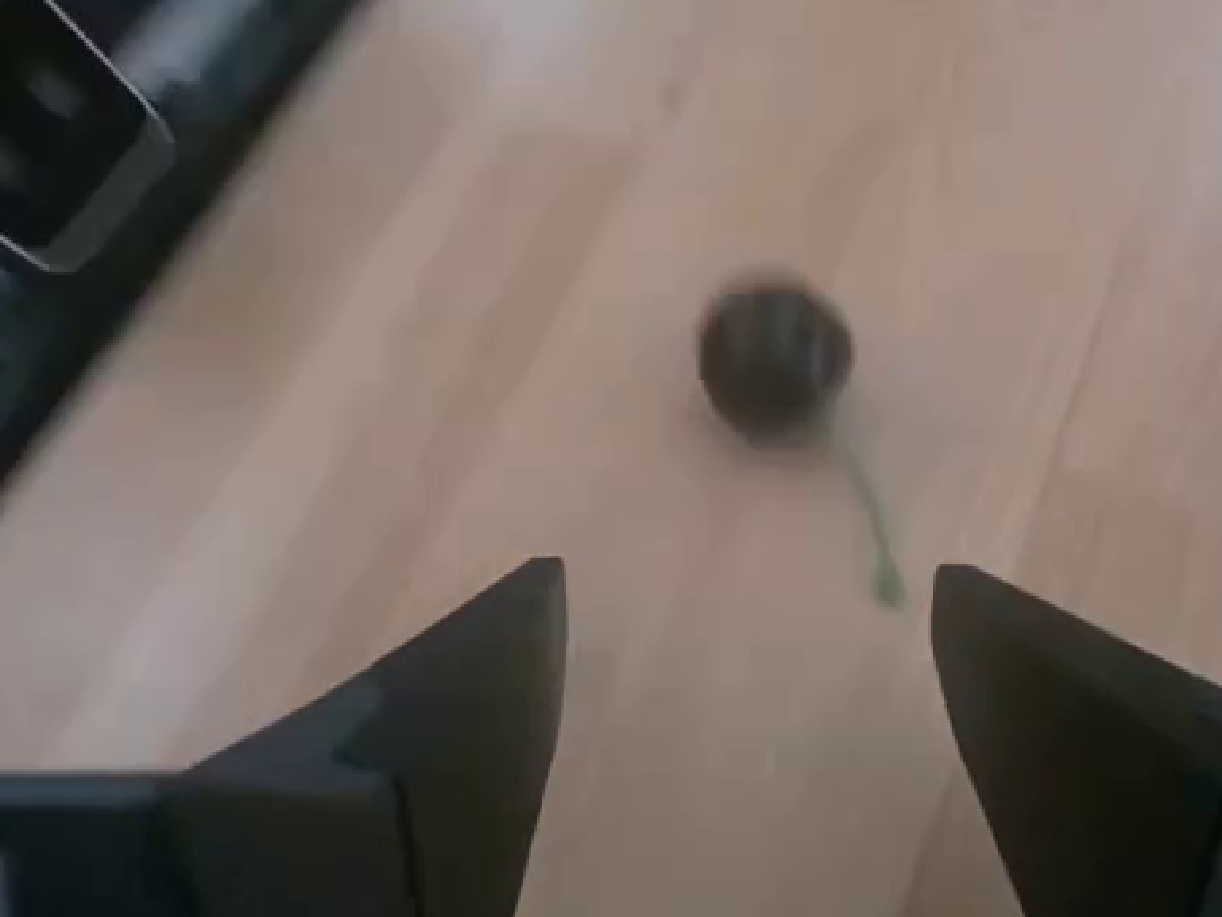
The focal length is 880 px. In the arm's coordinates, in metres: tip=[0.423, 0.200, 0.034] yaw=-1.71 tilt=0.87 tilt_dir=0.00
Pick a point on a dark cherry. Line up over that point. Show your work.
Dark cherry: at (772, 338)
Going straight down, the gripper lands at: (775, 693)
Error right in the image ≈ 0.004 m
Error up in the image ≈ 0.052 m
Image right, in the arm's axes = (cos(yaw), sin(yaw)) = (cos(-1.71), sin(-1.71)) = (-0.139, -0.990)
Image up, in the arm's axes = (-sin(yaw), cos(yaw)) = (0.990, -0.139)
Move = error right × image right + error up × image up = 0.004 × (-0.139, -0.990) + 0.052 × (0.990, -0.139) = (0.051, -0.011) m
Target = tip + move = (0.423, 0.200) + (0.051, -0.011) = (0.474, 0.189) m
Length of the move = √(0.051² + (-0.011)²) = 0.052 m
Lined up before the move (within 0.02 m)? 0.052 ≥ 0.02, so no
